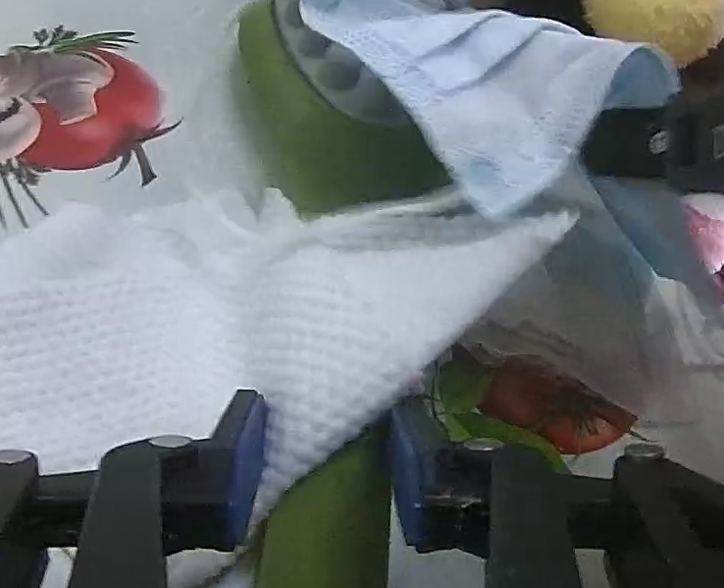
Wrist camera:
Q1. Where along the depth axis is the point at (586, 360), counting from the camera (centimeters)?
A1. 21.8 centimetres.

Q2. camera to the white paper towel at (153, 309) distance pls
Measure in centimeters.
A2. 17.8 centimetres.

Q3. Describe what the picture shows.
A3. A gripper with two dark jaws reaches over a vegetable-print surface holding a white textured sheet, a green object with a grey section, a pleated light blue item like a face mask and other items.

Q4. Can you tell me which is farther away, the point at (156, 544) or the point at (586, 407)?
A4. The point at (586, 407).

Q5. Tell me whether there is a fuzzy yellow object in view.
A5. Yes, a fuzzy yellow object is partly visible in the top right corner.

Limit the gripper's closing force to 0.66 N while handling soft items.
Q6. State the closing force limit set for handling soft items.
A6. The closing force limit is 0.66 N.

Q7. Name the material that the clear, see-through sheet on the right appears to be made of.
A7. Thin clear plastic

